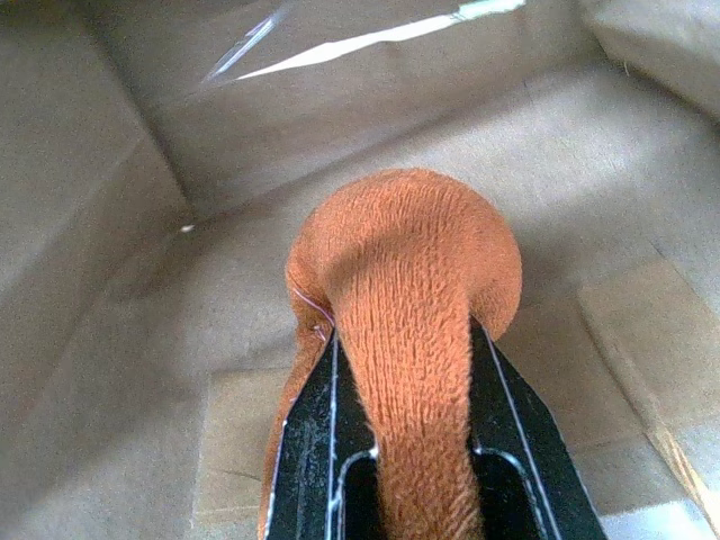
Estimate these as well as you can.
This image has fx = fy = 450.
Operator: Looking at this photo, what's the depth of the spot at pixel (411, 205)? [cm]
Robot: About 8.1 centimeters from the camera.
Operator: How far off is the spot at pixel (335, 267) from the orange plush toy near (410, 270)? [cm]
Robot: It comes to 1.5 centimeters.
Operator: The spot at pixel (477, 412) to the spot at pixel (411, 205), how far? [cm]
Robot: They're about 3.8 centimeters apart.
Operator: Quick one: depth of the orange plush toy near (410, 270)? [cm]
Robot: I'd estimate 7.2 centimeters.
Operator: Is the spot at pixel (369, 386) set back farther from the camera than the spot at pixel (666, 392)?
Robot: no
